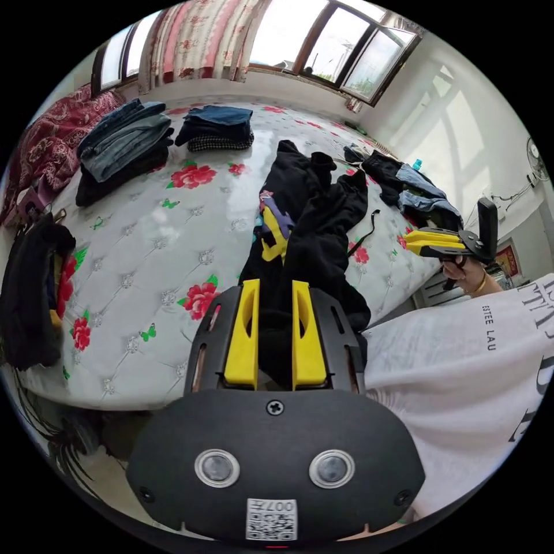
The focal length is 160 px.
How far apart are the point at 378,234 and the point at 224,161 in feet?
2.562

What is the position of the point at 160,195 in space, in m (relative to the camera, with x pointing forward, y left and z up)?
(0.454, 0.440, 0.320)

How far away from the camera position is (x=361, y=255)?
1.835ft

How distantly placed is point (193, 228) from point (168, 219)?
0.336ft

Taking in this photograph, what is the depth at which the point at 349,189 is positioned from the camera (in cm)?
66.4

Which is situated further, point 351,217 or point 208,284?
point 351,217

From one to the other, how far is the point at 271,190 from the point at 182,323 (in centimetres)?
48.1

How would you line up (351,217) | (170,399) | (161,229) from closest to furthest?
(170,399) → (161,229) → (351,217)

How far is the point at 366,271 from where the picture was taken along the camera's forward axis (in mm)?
536

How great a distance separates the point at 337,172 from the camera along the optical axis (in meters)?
0.779

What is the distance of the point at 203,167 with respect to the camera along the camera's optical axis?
0.553 metres

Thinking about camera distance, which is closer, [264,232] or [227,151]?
[264,232]

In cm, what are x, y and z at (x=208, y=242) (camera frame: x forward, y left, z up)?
(43.4, 20.5, 11.6)

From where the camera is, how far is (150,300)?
33.6cm

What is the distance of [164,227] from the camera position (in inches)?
16.32

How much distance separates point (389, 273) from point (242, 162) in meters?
0.806

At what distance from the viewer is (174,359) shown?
304 millimetres

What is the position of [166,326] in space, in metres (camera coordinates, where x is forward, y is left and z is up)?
(0.327, 0.273, -0.107)

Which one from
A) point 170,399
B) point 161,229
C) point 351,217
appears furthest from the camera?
point 351,217

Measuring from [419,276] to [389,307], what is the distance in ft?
1.171

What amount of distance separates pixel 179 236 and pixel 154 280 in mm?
147

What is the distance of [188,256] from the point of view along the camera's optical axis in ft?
1.327

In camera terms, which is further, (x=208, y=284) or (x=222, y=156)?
(x=222, y=156)
